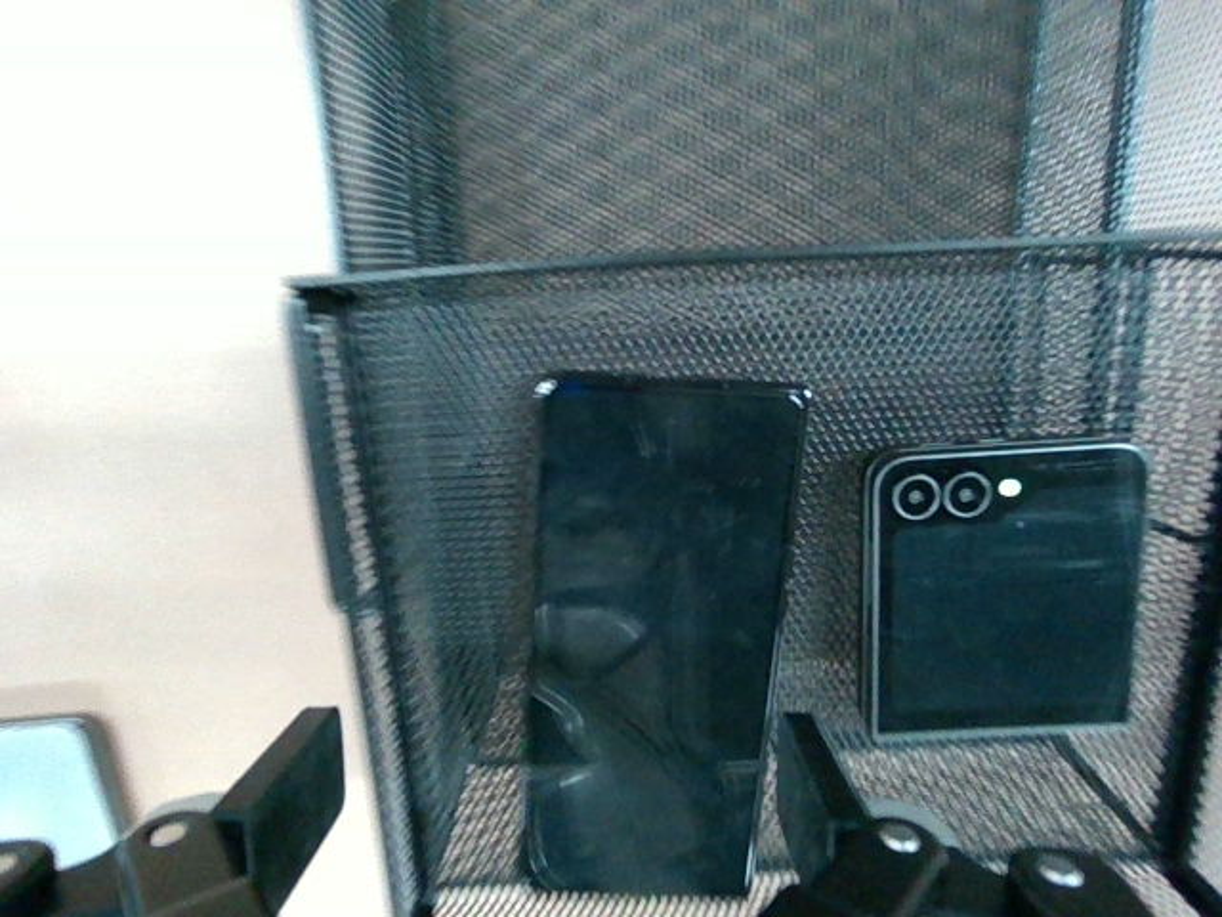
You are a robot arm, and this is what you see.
If a text caption were centered exactly between the square black flip phone near column 1003, row 602 and the long black slab phone near column 659, row 631, on which side of the caption would the square black flip phone near column 1003, row 602 be: right or left? Right.
Reading the photo left to right like a line of English text, do you come to the square black flip phone near column 1003, row 602 before or after the photo's centre? After.
